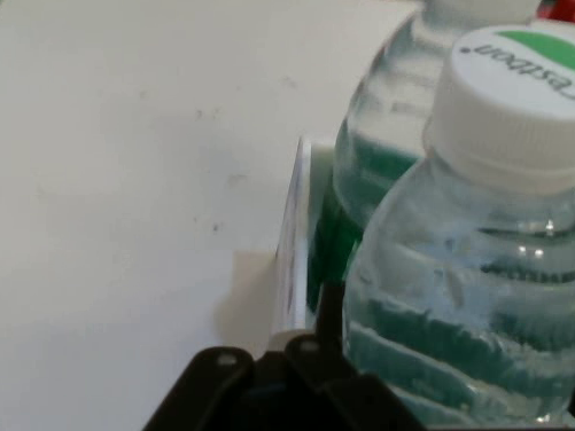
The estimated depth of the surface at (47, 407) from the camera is 28.0 centimetres.
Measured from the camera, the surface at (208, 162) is 38.6 centimetres away.
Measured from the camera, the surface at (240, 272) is 33.8 centimetres away.
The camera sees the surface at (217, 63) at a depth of 44.9 centimetres.
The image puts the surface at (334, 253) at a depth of 25.3 centimetres.
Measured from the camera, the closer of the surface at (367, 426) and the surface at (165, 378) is the surface at (367, 426).
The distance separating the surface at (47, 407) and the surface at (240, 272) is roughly 10.3 centimetres.
